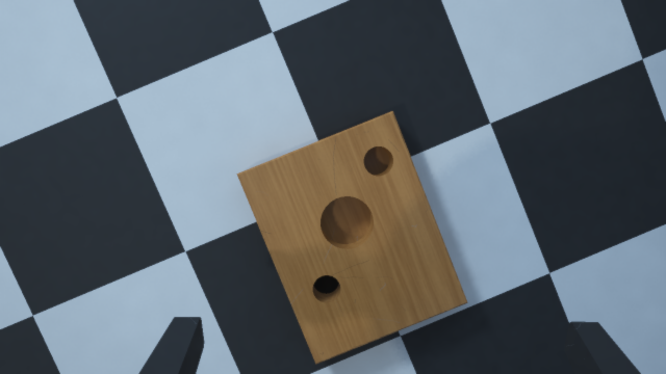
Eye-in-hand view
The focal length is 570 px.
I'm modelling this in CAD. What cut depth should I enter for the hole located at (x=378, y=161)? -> 10 millimetres
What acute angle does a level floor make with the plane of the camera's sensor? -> 4 deg
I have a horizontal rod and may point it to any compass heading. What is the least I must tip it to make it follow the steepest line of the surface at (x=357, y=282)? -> 0 deg
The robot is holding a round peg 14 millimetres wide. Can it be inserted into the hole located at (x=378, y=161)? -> no
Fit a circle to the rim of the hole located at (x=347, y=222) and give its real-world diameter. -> 16 millimetres
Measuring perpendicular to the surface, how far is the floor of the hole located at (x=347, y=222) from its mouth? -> 9 millimetres
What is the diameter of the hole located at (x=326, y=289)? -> 8 millimetres
